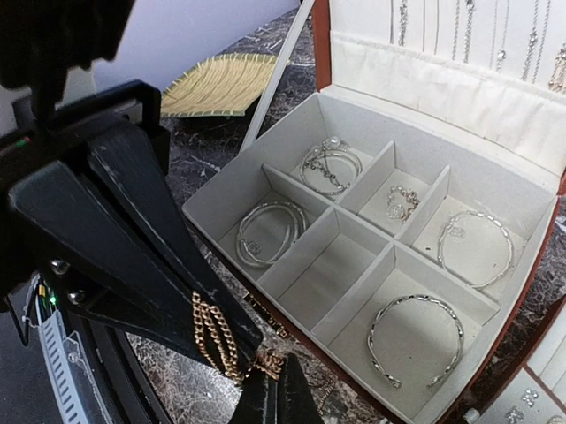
### How far is the spot at pixel (517, 322) from where the picture was taken? Use inches. Round it.
6

### Would you say the spot at pixel (149, 399) lies more than 6 in from where the camera is? Write 1 for yes and 0 for no.
1

### Hey, which is nearer the camera, the spot at pixel (401, 304) or the spot at pixel (346, 197)?
spot at pixel (401, 304)

